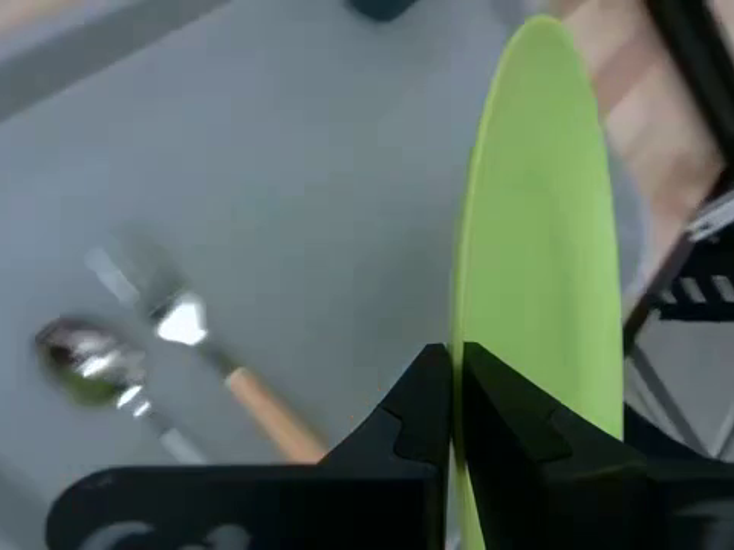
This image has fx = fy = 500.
> Order pixel (272, 385) and pixel (522, 90) by distance to the camera: which is closest?
pixel (522, 90)
> What's the camera's distance to pixel (84, 402) in m? Digits only.
0.246
> Distance of pixel (272, 385) relative to pixel (220, 34) in m? Digits only.
0.200
